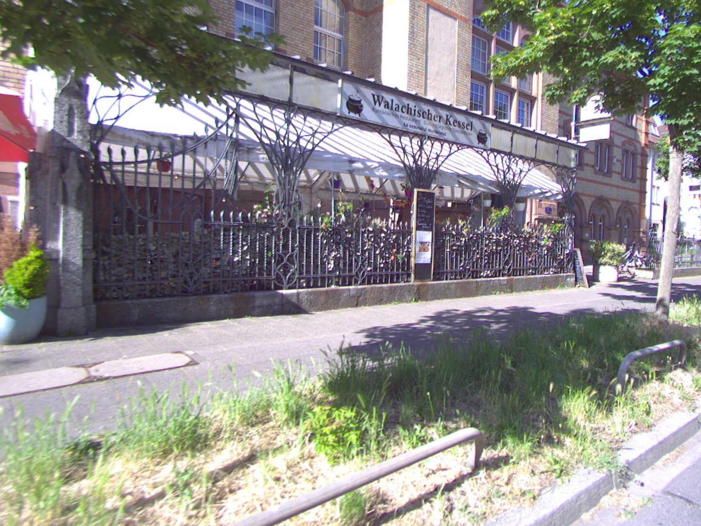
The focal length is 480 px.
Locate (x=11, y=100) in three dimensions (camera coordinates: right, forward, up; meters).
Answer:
(-3.55, 5.16, 1.64)

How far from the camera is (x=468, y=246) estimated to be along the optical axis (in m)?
9.93

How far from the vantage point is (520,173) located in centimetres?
1111

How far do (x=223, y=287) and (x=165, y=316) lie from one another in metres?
0.89

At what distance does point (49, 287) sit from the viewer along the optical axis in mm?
5291

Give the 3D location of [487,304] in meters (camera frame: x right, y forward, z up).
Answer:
(2.49, 8.57, -0.72)

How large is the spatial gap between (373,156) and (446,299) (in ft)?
9.51

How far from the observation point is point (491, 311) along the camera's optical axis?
787cm

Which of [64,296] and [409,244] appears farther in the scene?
[409,244]

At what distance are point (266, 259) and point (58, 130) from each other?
2.94m

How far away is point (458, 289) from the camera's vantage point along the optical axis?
9.59 m

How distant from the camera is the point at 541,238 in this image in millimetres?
11683

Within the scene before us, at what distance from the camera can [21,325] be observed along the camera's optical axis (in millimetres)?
4846

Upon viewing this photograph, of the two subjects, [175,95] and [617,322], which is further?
[617,322]

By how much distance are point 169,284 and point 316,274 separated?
2.27 metres

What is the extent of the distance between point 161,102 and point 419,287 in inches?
259

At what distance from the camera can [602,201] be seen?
1034 inches

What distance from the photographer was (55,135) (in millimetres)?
5260

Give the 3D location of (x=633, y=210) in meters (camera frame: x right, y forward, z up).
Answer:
(17.64, 28.87, 3.11)

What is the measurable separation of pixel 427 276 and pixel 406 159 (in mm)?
2202

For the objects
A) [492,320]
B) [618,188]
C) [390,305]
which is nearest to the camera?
[492,320]

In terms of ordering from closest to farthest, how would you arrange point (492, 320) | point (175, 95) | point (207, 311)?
point (175, 95), point (207, 311), point (492, 320)

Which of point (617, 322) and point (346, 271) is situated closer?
point (617, 322)
